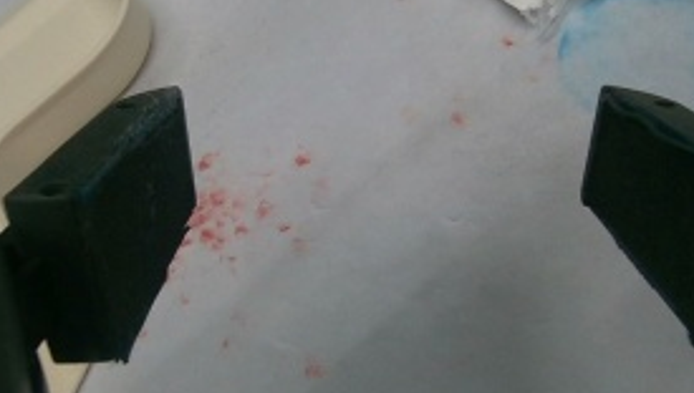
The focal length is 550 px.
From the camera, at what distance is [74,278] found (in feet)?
0.240

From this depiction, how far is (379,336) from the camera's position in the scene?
0.421ft

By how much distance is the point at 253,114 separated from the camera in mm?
172

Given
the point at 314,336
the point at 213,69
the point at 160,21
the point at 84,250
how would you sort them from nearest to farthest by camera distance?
1. the point at 84,250
2. the point at 314,336
3. the point at 213,69
4. the point at 160,21

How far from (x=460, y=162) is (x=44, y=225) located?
0.100m

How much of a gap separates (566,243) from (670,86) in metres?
0.050

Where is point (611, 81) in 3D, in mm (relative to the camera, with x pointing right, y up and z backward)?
(69, 30, -140)

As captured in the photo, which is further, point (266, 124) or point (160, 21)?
point (160, 21)

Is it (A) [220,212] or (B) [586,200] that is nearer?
(B) [586,200]

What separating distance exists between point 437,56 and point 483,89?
0.019m

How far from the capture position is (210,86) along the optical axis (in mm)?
183

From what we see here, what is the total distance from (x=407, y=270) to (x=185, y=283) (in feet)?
0.199

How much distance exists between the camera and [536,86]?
0.146 m

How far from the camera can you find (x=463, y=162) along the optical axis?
5.60 inches

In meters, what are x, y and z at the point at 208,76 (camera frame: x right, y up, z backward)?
(-0.047, 0.041, -0.186)

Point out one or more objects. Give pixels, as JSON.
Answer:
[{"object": "faint blue ring stain", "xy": [652, 44]}]

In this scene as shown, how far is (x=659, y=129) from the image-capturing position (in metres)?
0.081

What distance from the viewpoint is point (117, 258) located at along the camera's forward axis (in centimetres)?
7.9
